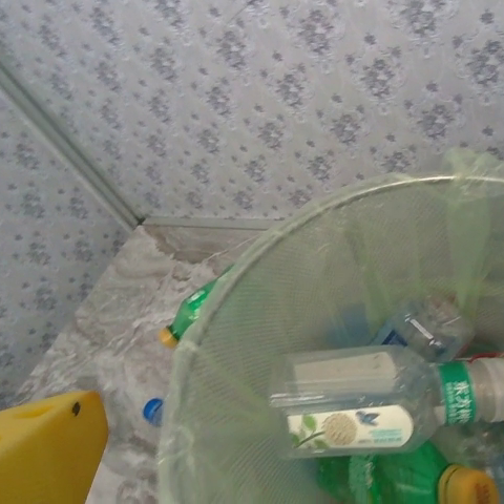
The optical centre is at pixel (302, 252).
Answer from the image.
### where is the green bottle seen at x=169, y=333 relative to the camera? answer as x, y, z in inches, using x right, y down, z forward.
(-7.5, 4.5, 22.9)

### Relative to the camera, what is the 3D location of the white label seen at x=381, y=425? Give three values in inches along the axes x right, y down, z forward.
(1.9, 4.3, 10.1)

